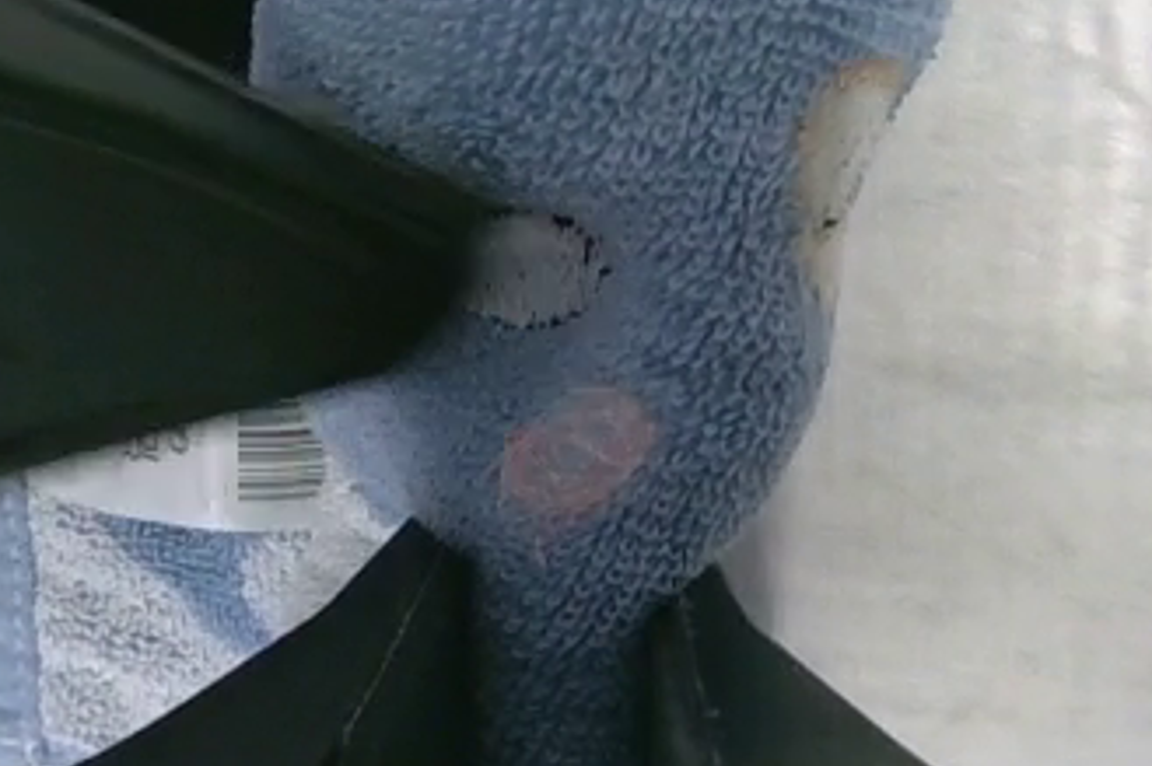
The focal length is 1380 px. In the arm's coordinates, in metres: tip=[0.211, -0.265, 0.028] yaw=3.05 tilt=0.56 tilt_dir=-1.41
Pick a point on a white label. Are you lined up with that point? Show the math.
White label: pixel (246, 470)
Going straight down, the gripper lands at: (590, 479)
Error right in the picture ≈ -0.041 m
Error up in the picture ≈ 0.001 m
Picture right, in the arm's axes = (cos(yaw), sin(yaw)) = (cos(3.05), sin(3.05)) = (-0.996, 0.091)
Picture up, in the arm's axes = (-sin(yaw), cos(yaw)) = (-0.091, -0.996)
Move = error right * picture right + error up * picture up = -0.041 * (-0.996, 0.091) + 0.001 * (-0.091, -0.996) = (0.041, -0.005) m
New position = tip + move = (0.211, -0.265) + (0.041, -0.005) = (0.252, -0.270) m
Length of the move = sqrt(0.041^2 + (-0.005)^2) = 0.041 m
Lined up (within 0.02 m)? 0.041 >= 0.02, so no
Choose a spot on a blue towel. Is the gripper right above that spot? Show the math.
Blue towel: pixel (653, 36)
Going straight down, the gripper lands at: (590, 479)
Error right in the picture ≈ 0.011 m
Error up in the picture ≈ 0.056 m
Picture right, in the arm's axes = (cos(yaw), sin(yaw)) = (cos(3.05), sin(3.05)) = (-0.996, 0.091)
Picture up, in the arm's axes = (-sin(yaw), cos(yaw)) = (-0.091, -0.996)
Move = error right * picture right + error up * picture up = 0.011 * (-0.996, 0.091) + 0.056 * (-0.091, -0.996) = (-0.016, -0.055) m
New position = tip + move = (0.211, -0.265) + (-0.016, -0.055) = (0.195, -0.320) m
Length of the move = sqrt((-0.016)^2 + (-0.055)^2) = 0.057 m
Lined up (within 0.02 m)? 0.057 >= 0.02, so no
